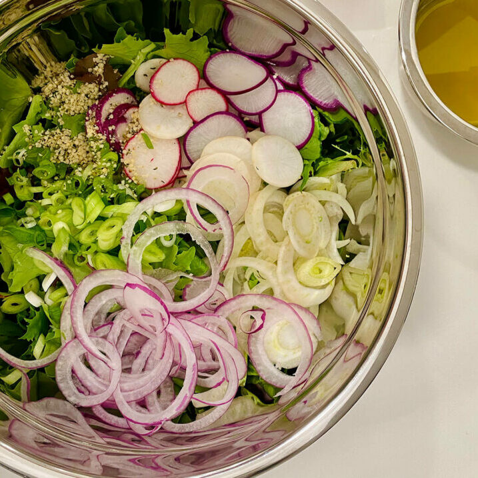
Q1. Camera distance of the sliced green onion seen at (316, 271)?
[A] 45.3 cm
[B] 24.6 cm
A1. A

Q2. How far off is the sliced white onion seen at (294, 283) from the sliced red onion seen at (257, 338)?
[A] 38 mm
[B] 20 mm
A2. A

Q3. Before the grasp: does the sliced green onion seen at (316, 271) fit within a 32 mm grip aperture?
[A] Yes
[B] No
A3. A

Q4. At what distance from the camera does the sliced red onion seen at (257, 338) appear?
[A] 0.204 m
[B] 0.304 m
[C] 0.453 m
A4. C

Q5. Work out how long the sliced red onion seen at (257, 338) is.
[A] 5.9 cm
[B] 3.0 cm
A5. A

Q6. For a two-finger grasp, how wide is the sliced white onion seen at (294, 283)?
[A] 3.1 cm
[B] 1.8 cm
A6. A

